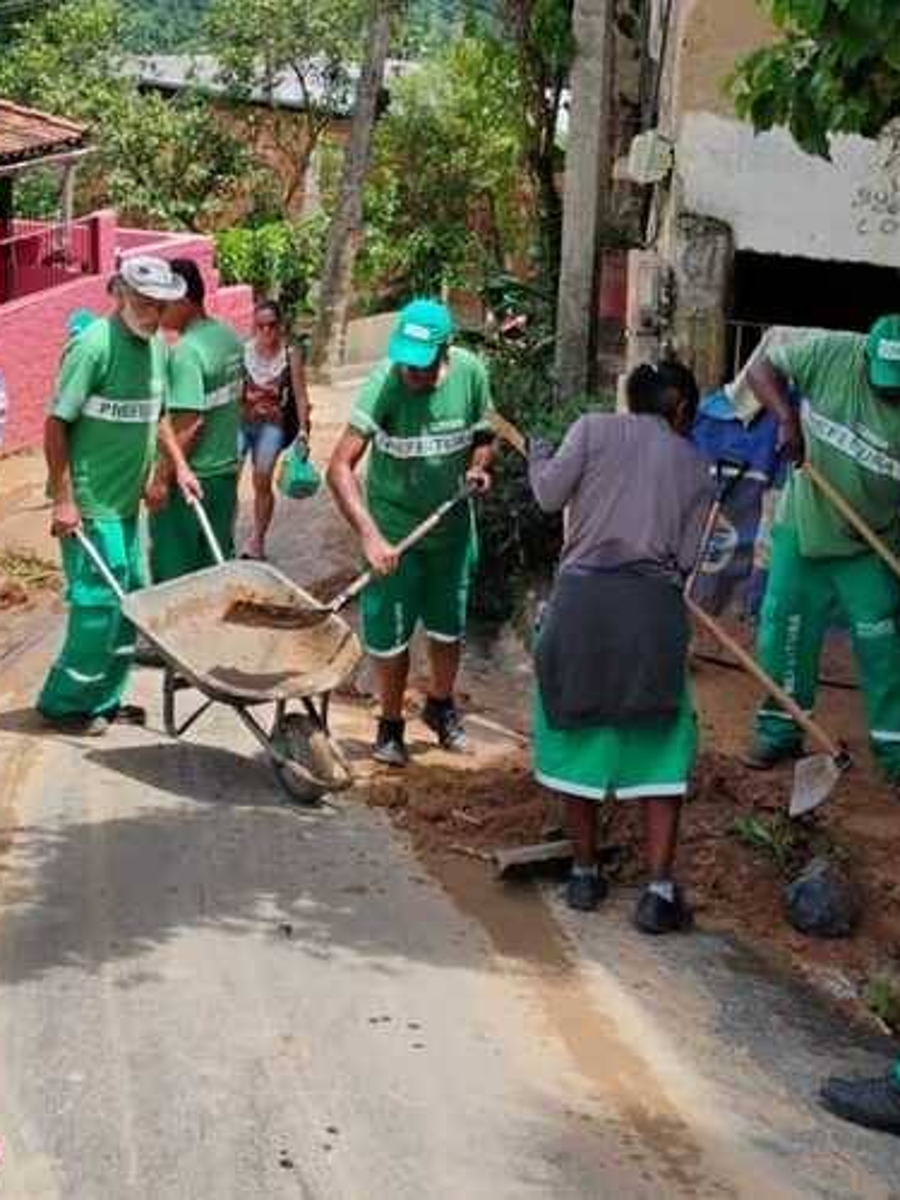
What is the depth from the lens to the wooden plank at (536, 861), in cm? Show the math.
Opposite edges: (492, 865), (571, 848)
Real span parallel to the image plane ≈ 26.3 cm
Span in the image = √((571 − 492)² + (865 − 848)²) = 81 px
Focal length ≈ 2240 px
Distance = focal length × real span / span in the image = 2240 × 26.3 / 81 = 727.3 cm
